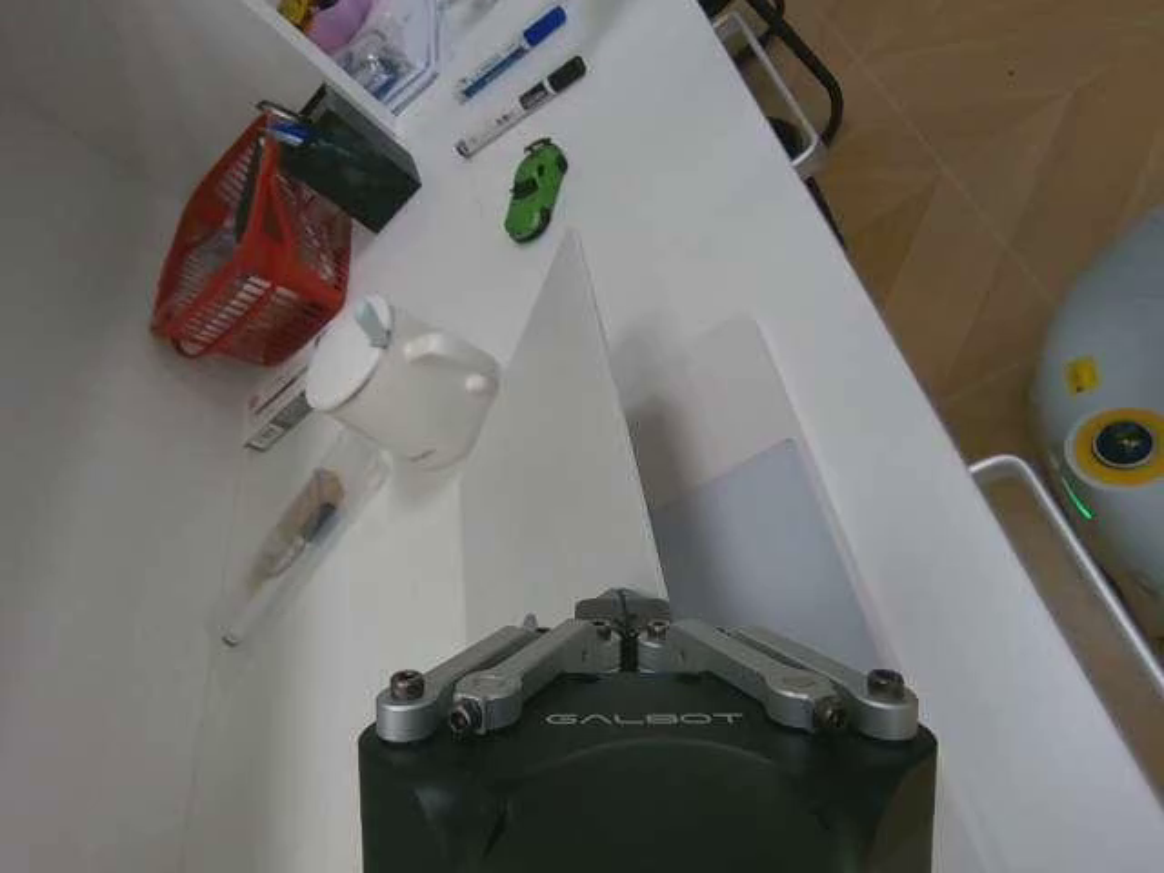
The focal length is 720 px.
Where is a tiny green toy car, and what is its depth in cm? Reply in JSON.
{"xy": [539, 173], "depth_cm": 54.1}
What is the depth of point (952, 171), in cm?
123.8
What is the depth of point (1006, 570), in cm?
25.8
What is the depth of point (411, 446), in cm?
46.6
